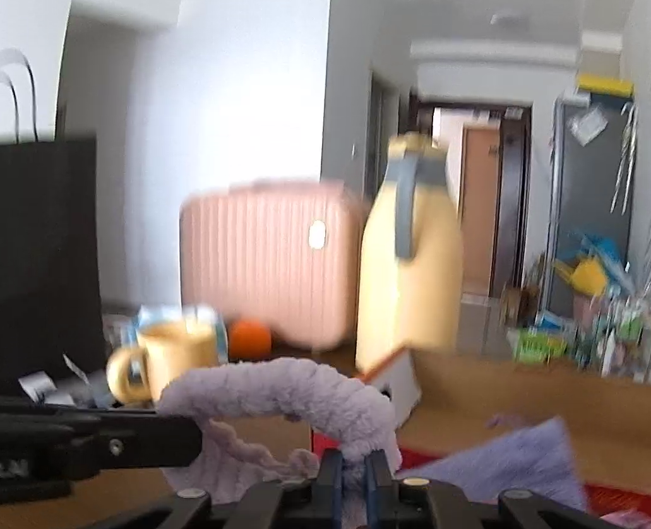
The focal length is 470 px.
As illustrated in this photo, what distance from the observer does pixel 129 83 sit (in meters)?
3.567

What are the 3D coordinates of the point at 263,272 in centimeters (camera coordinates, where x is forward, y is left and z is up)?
(70.6, 9.3, -1.1)

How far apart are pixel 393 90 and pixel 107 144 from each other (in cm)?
257.9

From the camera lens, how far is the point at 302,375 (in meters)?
0.156

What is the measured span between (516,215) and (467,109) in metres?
1.206

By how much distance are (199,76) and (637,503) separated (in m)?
3.614

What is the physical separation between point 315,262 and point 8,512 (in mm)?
504

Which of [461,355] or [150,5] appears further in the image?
[150,5]

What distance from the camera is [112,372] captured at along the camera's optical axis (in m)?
0.463

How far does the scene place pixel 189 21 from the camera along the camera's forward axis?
327.3 cm

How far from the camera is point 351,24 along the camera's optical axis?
10.293 ft

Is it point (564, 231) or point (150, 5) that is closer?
point (564, 231)

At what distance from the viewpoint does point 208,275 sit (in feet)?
2.435

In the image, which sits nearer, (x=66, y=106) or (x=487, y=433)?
(x=487, y=433)

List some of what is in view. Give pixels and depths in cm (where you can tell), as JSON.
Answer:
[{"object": "purple cloth", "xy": [514, 463], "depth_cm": 24.4}, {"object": "fuzzy lilac band", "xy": [281, 392]}, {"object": "red cardboard box", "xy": [634, 448], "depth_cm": 39.0}]

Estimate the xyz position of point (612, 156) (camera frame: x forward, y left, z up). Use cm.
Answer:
(259.5, -182.1, 78.1)

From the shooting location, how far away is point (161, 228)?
11.670ft

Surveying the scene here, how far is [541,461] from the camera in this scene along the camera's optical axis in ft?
0.778
